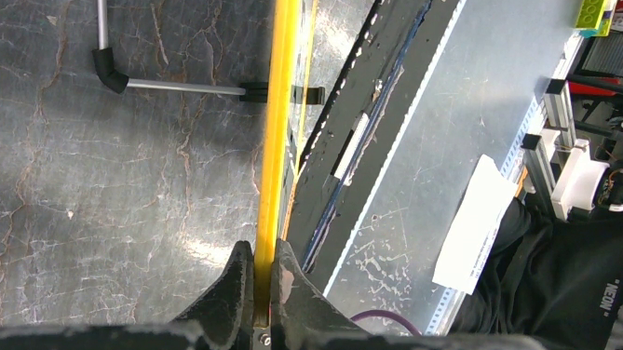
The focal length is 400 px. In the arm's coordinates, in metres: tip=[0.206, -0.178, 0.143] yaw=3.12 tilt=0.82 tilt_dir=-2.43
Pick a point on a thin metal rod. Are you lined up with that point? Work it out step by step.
Thin metal rod: at (134, 84)
Going straight down, the gripper lands at: (124, 167)
Error right in the picture ≈ 0.012 m
Error up in the picture ≈ 0.049 m
Picture right, in the arm's axes = (cos(yaw), sin(yaw)) = (cos(3.12), sin(3.12)) = (-1.000, 0.022)
Picture up, in the arm's axes = (-sin(yaw), cos(yaw)) = (-0.022, -1.000)
Move = error right · picture right + error up · picture up = 0.012 · (-1.000, 0.022) + 0.049 · (-0.022, -1.000) = (-0.013, -0.049) m
New position = tip + move = (0.206, -0.178) + (-0.013, -0.049) = (0.193, -0.227) m
Length of the move = √((-0.013)² + (-0.049)²) = 0.051 m
Lined up (within 0.02 m)? 0.051 ≥ 0.02, so no
